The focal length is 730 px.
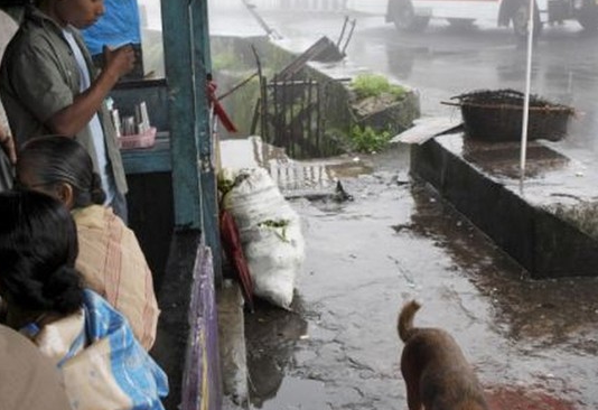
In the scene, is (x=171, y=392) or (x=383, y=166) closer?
(x=171, y=392)

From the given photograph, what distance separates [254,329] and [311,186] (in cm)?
383

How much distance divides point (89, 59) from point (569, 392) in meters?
3.36

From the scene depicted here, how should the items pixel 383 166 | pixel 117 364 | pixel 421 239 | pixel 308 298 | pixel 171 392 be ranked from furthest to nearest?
1. pixel 383 166
2. pixel 421 239
3. pixel 308 298
4. pixel 171 392
5. pixel 117 364

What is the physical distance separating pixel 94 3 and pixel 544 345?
3.68 metres

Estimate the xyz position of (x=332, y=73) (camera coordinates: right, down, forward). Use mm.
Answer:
(667, -2669, 15003)

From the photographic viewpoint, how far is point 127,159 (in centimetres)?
425

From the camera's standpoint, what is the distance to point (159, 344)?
2643mm

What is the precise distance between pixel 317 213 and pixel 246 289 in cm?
283

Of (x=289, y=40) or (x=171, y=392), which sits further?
(x=289, y=40)

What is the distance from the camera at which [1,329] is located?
138 cm

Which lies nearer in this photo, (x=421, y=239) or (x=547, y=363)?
(x=547, y=363)

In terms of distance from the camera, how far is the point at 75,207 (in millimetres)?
2442

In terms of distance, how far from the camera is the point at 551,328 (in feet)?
17.3

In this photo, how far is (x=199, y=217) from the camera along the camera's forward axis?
388cm

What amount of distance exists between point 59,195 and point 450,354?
2.12m

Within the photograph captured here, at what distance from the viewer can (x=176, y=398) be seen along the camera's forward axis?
2.29 meters

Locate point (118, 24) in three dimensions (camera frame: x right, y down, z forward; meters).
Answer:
(-1.47, -1.47, 5.98)

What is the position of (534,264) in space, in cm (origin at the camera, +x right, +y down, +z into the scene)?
(194, 49, 609)

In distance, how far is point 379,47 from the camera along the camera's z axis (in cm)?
2604

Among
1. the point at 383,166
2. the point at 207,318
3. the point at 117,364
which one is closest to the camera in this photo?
the point at 117,364

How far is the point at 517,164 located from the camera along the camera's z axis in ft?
23.4

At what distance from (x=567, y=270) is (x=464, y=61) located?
15898 mm
